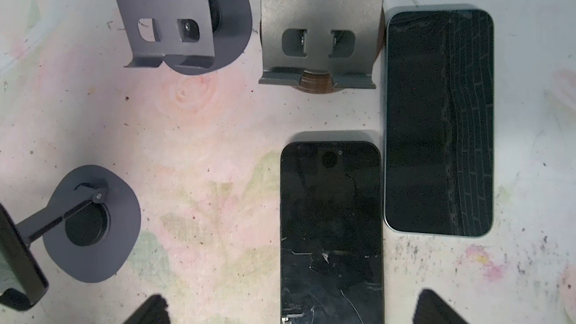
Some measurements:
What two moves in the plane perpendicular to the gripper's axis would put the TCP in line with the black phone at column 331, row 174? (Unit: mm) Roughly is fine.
34 right and 31 down
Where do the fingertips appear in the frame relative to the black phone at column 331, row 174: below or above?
below
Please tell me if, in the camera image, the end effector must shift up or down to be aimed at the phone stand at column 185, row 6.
up
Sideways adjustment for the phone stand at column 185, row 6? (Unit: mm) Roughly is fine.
60 left
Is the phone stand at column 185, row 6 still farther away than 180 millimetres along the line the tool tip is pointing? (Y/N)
N
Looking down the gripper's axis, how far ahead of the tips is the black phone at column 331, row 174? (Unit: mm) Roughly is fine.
118
